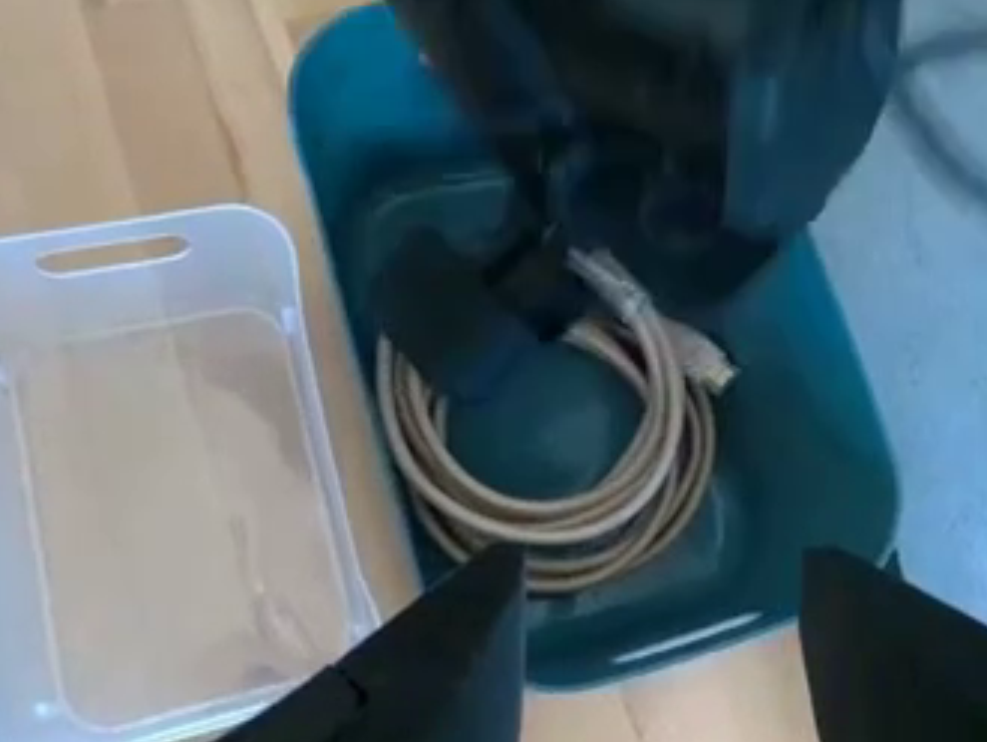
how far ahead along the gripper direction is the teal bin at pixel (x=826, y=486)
0.272 m

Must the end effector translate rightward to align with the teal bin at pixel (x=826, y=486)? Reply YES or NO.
YES

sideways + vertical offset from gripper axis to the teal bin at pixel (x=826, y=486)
0.090 m right and 0.110 m down

